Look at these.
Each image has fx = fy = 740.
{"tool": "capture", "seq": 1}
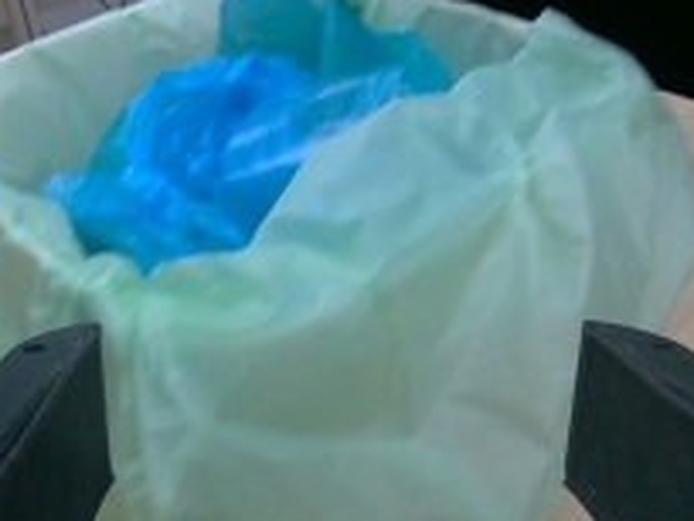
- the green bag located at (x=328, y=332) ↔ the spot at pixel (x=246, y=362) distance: 1.5 centimetres
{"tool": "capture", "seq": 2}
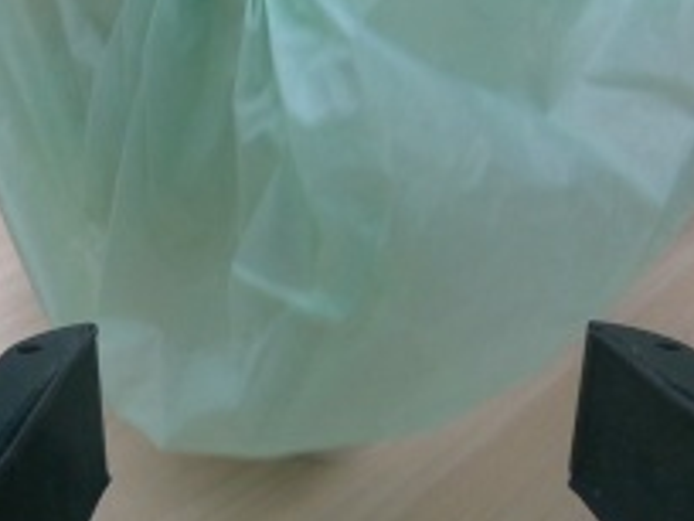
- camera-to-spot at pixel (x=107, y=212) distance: 17.0 centimetres
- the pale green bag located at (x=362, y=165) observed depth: 10.7 centimetres
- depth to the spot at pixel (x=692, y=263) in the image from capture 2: 29.4 centimetres
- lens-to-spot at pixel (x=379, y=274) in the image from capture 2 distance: 11.1 centimetres
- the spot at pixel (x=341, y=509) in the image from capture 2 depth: 20.6 centimetres
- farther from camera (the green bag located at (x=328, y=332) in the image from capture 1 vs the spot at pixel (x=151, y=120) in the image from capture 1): the spot at pixel (x=151, y=120) in the image from capture 1
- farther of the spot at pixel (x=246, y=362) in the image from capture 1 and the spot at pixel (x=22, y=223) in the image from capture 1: the spot at pixel (x=22, y=223) in the image from capture 1
